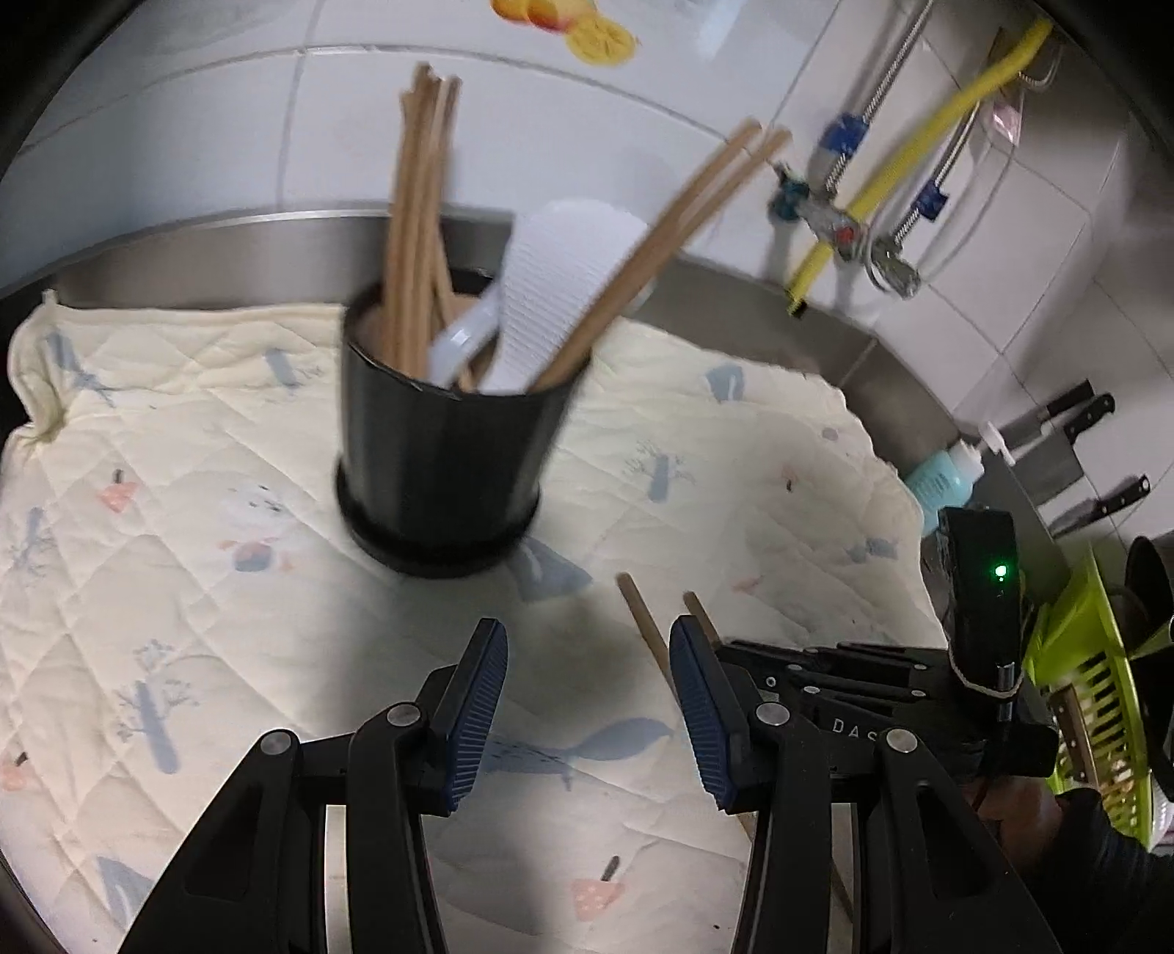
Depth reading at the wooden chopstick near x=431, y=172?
The wooden chopstick near x=431, y=172 sits about 15.3 cm away.

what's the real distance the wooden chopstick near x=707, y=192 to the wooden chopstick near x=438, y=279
It comes to 12.2 cm.

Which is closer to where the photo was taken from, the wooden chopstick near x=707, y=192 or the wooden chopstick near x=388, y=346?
The wooden chopstick near x=707, y=192 is nearer the lens.

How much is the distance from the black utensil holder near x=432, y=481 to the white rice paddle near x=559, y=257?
They're about 10.7 cm apart.

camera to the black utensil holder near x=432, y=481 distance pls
Maybe 16.4 cm.

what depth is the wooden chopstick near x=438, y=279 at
Looks like 17.9 cm.

